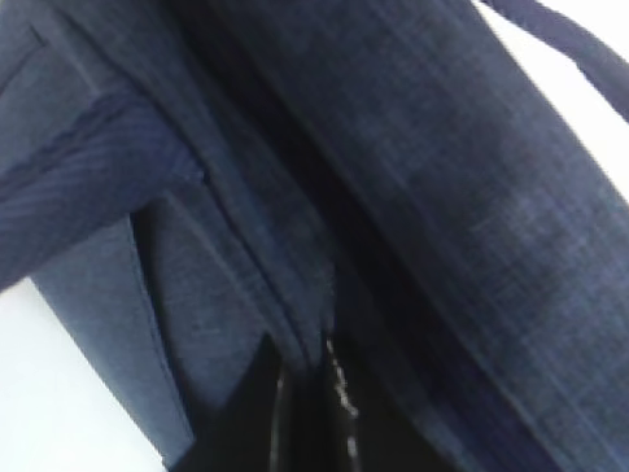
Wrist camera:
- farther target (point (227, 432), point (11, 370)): Point (11, 370).
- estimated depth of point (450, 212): 4.0 inches.
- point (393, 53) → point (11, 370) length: 9.6 inches.
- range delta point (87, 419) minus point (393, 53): 7.3 inches.
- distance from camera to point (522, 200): 4.0 inches.
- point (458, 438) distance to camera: 4.3 inches.
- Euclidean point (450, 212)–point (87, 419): 9.3 inches.
